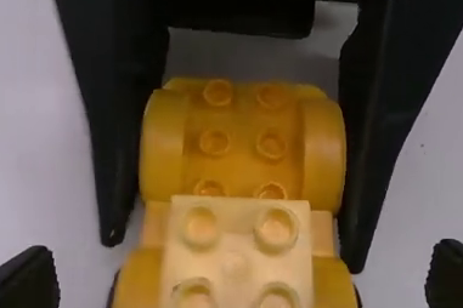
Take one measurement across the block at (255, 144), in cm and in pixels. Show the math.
Real span: about 5.5 cm
Edge pixels: (141, 137), (344, 150)
Apparent span = sqrt((344 - 141)^2 + (150 - 137)^2) = 203 px
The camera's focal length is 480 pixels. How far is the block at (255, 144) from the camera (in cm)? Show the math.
Depth = focal length * real span / apparent span = 480 * 5.5 / 203 = 13.0 cm
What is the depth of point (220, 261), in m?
0.103
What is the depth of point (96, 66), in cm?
11.7
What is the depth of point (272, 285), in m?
0.098
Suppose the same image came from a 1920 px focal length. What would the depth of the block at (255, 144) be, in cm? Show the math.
Depth = focal length * real span / apparent span = 1920 * 5.5 / 203 = 52.0 cm
